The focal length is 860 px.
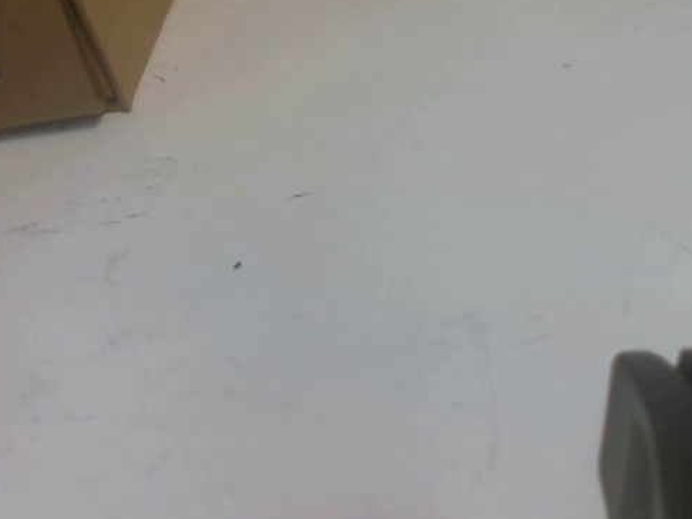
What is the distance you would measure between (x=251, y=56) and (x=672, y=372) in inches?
15.69

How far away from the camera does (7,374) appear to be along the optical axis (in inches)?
12.78

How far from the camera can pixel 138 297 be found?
0.341 metres

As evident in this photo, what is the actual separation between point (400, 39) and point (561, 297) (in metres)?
0.206

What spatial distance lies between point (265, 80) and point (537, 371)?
0.784 ft

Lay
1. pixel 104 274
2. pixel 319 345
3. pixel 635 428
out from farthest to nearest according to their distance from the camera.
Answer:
pixel 104 274, pixel 319 345, pixel 635 428

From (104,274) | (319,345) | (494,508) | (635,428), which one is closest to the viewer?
(635,428)

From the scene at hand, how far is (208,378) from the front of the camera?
302 millimetres

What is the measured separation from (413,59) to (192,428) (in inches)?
9.11

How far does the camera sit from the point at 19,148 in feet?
1.467

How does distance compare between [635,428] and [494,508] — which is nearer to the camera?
[635,428]

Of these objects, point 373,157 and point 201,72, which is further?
point 201,72

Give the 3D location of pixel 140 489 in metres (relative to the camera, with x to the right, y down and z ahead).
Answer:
(-0.065, 0.073, 0.272)

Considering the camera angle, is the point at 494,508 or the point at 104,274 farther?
the point at 104,274

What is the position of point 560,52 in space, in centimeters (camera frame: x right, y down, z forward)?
(10.2, -9.9, 41.1)

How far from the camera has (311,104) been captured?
1.381 ft

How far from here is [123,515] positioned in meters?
0.267

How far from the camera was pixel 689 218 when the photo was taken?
12.31 inches

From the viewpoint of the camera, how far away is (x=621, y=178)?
33.6 centimetres

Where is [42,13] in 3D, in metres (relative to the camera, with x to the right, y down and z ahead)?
(-0.141, -0.114, 0.400)

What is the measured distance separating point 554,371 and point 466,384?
2.8 cm

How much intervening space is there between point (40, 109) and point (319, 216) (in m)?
0.177

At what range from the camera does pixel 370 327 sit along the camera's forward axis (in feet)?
0.997
